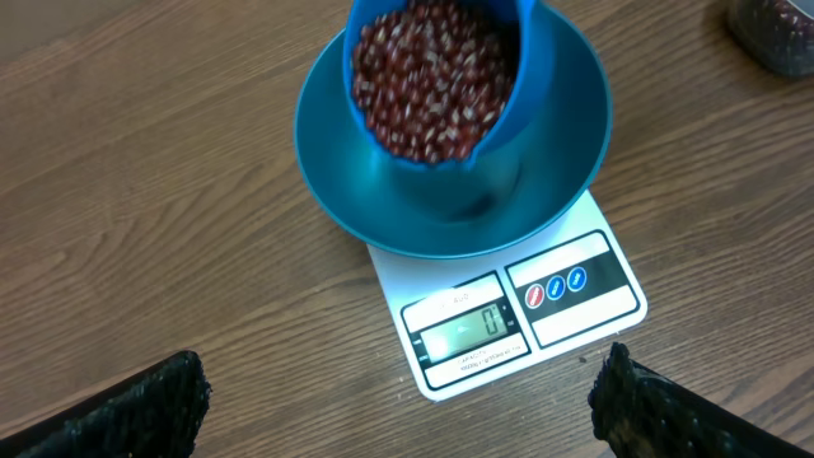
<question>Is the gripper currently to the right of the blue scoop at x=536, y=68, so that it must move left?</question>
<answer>no</answer>
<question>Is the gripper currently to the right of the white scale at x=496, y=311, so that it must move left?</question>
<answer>no</answer>
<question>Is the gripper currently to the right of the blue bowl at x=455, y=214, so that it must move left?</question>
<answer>no</answer>
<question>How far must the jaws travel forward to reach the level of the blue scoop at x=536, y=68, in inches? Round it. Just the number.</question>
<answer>4</answer>
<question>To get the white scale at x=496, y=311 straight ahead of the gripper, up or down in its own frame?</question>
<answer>down</answer>
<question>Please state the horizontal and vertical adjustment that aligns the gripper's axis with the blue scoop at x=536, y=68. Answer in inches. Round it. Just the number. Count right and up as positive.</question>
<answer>(2, 2)</answer>
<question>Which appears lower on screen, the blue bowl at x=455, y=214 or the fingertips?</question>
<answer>the fingertips</answer>
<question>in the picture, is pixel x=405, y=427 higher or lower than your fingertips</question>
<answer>lower</answer>
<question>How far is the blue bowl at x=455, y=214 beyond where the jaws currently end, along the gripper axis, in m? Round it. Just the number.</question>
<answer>0.18</answer>
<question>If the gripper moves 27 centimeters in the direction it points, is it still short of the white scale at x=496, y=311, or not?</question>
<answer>no</answer>
